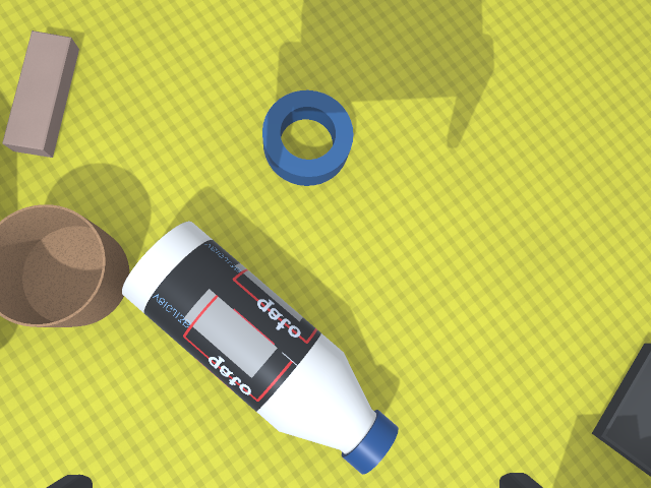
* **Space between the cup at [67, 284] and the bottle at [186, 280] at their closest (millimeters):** 6 mm
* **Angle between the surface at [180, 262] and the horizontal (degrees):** 13 deg
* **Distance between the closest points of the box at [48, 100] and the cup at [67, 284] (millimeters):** 42 mm
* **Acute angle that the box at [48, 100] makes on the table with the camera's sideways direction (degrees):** 82 deg
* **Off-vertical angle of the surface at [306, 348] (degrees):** 55 deg
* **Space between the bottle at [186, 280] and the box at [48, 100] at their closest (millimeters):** 93 mm
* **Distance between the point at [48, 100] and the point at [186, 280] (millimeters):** 142 mm
